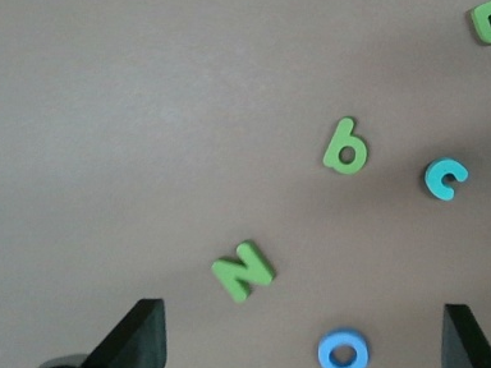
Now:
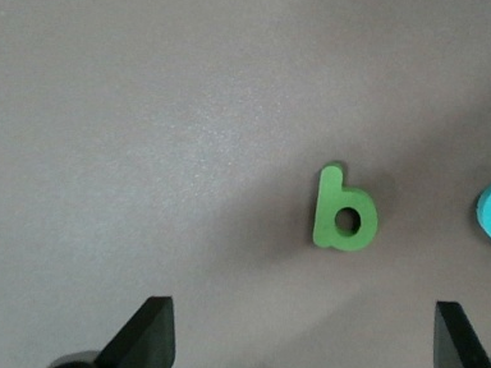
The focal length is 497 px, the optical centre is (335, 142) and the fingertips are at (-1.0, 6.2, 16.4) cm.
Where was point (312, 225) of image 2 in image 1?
[324, 151]
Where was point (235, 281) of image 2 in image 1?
[264, 174]
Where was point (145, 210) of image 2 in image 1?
[221, 110]
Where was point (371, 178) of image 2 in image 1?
[369, 133]
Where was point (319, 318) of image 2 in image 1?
[309, 211]
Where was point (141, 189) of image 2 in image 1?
[224, 97]
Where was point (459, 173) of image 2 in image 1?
[422, 146]
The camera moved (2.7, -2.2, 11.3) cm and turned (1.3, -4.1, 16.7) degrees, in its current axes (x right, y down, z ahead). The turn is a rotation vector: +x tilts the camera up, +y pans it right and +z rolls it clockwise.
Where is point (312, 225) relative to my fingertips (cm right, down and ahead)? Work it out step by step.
Same point in image 1: (324, 151)
Lens distortion: small
Corrected for the turn = (324, 151) rotated by (-1.3, 4.1, -16.7) degrees = (364, 160)
Shift in y = 160 − 225 = -65 px
Pixels from centre = 160 − 142 = 18 px
Depth = (focal length × move down − pixels from centre × move ahead) ÷ shift = (497 × (-2.2) − 18 × 11.3) ÷ (-65) = (-1093.4 − 203.4) ÷ (-65) = -1296.8 ÷ (-65) = 20.0 cm
Right of the camera = (x − centre x) × depth ÷ focal length = (312 − 335) × 20.0 ÷ 497 = -0.9 cm
Down from the camera = (y − centre y) × depth ÷ focal length = (225 − 142) × 20.0 ÷ 497 = 3.3 cm
Offset = (right, down, depth) − fingertips = (-0.9, 3.3, 20.0) − (-1.0, 6.2, 16.4) = (0.1, -2.9, 3.6) cm
Would the fingertips close on that exact spot? no
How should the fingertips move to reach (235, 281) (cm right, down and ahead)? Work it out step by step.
Same point in image 1: (264, 174)
Lens distortion: small
Corrected for the turn = (264, 174) rotated by (-1.3, 4.1, -16.7) degrees = (313, 199)
Shift in y = 199 − 281 = -82 px
Pixels from centre = 199 − 142 = 57 px
Depth = (focal length × move down − pixels from centre × move ahead) ÷ shift = (497 × (-2.2) − 57 × 11.3) ÷ (-82) = (-1093.4 − 644.1) ÷ (-82) = -1737.5 ÷ (-82) = 21.2 cm
Right of the camera = (x − centre x) × depth ÷ focal length = (235 − 335) × 21.2 ÷ 497 = -4.3 cm
Down from the camera = (y − centre y) × depth ÷ focal length = (281 − 142) × 21.2 ÷ 497 = 5.9 cm
Offset = (right, down, depth) − fingertips = (-4.3, 5.9, 21.2) − (-1.0, 6.2, 16.4) = (-3.3, -0.3, 4.8) cm
Would the fingertips close on that exact spot? no
